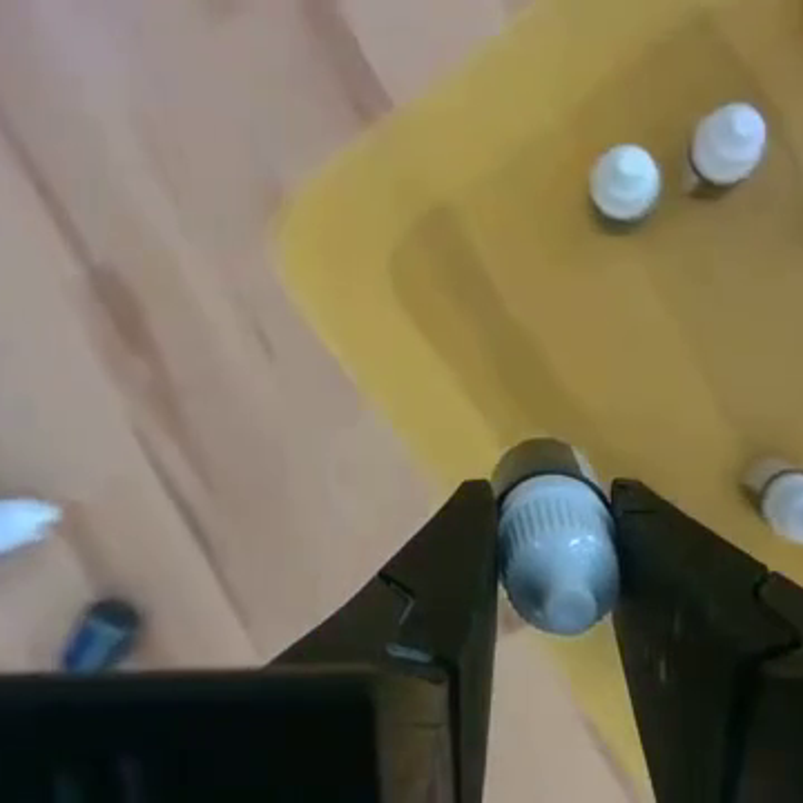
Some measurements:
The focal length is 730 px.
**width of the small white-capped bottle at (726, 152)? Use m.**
0.019 meters

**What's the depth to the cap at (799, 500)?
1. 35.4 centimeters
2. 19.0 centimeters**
2

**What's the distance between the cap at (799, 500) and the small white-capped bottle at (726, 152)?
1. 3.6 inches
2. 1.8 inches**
1

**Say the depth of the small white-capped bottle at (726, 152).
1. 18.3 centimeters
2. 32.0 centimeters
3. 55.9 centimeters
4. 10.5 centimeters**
1

